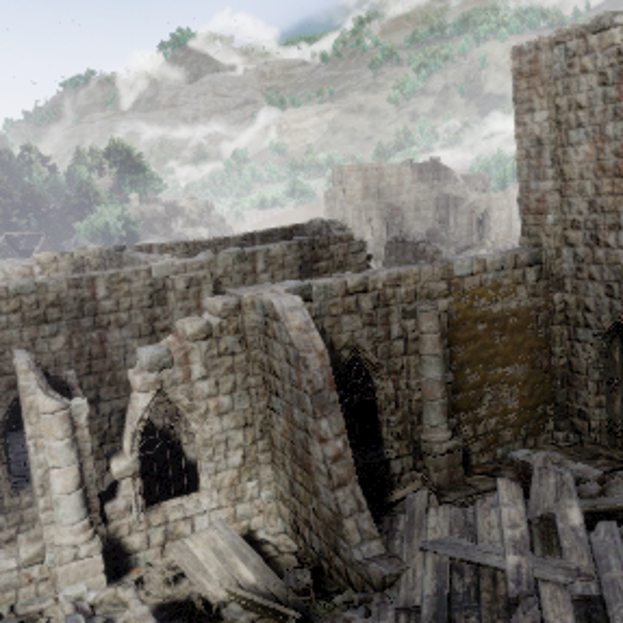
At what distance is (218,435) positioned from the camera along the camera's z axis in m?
17.0

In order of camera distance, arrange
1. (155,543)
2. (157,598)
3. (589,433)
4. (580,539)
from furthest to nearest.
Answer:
1. (589,433)
2. (155,543)
3. (157,598)
4. (580,539)

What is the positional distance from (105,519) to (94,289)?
631cm

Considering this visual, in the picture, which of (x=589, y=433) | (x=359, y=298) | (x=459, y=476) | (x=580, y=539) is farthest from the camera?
(x=589, y=433)

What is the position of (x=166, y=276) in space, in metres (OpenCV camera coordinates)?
(-4.27, -1.00, 19.79)

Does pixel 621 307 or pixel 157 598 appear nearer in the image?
pixel 157 598

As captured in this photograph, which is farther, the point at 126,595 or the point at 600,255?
the point at 600,255

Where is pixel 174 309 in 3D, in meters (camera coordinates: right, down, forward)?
(-4.02, -0.05, 19.82)

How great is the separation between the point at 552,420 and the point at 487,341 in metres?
3.75

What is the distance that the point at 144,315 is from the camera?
19752mm

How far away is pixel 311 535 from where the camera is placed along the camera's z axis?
1600cm

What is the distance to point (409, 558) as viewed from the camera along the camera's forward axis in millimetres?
14122

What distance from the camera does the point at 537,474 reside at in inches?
577

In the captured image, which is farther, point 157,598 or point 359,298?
point 359,298

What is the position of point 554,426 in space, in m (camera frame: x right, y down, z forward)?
(7.40, 3.55, 22.43)

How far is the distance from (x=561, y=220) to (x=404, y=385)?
6896mm

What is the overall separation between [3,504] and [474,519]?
12.2 meters

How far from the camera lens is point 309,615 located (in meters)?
14.1

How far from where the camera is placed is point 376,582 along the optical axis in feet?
44.4

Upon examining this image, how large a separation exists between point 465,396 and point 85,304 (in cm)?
1111

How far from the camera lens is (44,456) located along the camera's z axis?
1479 centimetres

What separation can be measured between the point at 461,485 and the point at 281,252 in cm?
855

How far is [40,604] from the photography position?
14995 mm
